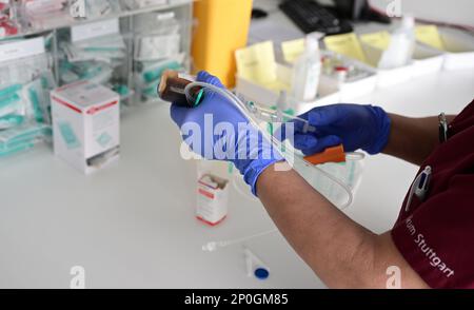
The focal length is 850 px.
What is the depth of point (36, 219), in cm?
133.0
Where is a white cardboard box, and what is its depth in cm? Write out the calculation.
Position in the image: (85, 126)
Opposite edges: (79, 81), (93, 171)
Size in the image = √((93 − 79)² + (171 − 81)²) = 91 px
Actual size ≈ 15.6 cm
Distance = focal length × actual size ÷ size in the image = 850 × 15.6 ÷ 91 = 145.7 cm
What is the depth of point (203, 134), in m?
1.19
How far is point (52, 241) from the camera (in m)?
1.29
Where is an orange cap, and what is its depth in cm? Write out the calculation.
Position in the image: (328, 155)
Opposite edges: (305, 159), (344, 153)
Size in the image = √((344 − 305)² + (159 − 153)²) = 39 px
Actual size ≈ 6.2 cm
Distance = focal length × actual size ÷ size in the image = 850 × 6.2 ÷ 39 = 135.1 cm
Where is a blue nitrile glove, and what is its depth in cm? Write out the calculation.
Position in the image: (229, 137)
Opposite edges: (172, 104), (264, 169)
Size in the image = √((264 − 172)² + (169 − 104)²) = 113 px
Actual size ≈ 15.6 cm
Distance = focal length × actual size ÷ size in the image = 850 × 15.6 ÷ 113 = 117.3 cm
